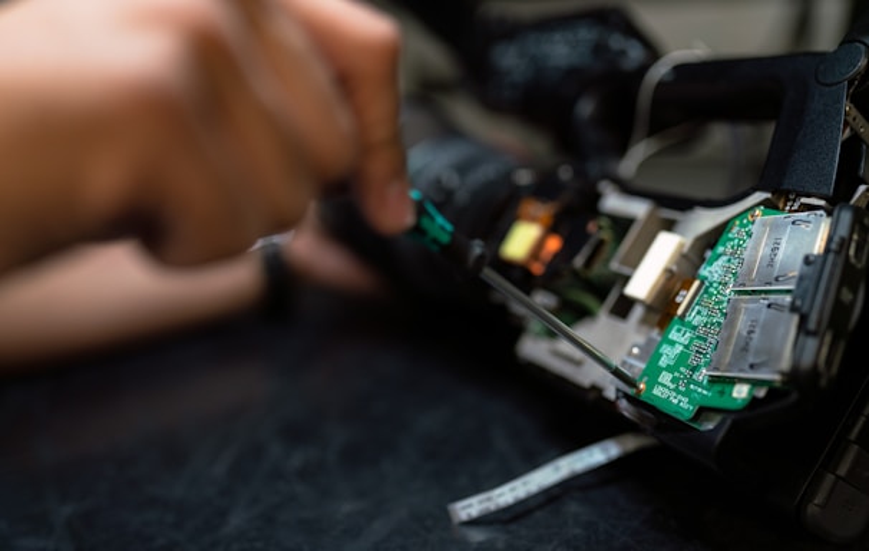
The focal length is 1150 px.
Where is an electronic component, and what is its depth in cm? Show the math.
Pixel: (701, 333)
Edges: (674, 416), (753, 208)
Span in the image = sqrt((753 - 674)^2 + (416 - 208)^2) = 222 px
Physical span: about 7.1 cm
Distance from the camera = focal length * physical span / span in the image = 1150 * 7.1 / 222 = 36.8 cm
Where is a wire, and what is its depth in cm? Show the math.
Pixel: (644, 112)
Edges: (628, 178), (680, 50)
Span in the image = sqrt((680 - 628)^2 + (178 - 50)^2) = 138 px
Physical span: about 6.1 cm
Distance from the camera = focal length * physical span / span in the image = 1150 * 6.1 / 138 = 50.8 cm
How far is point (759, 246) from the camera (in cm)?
35.6
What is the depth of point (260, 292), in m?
0.58
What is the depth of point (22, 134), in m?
0.34
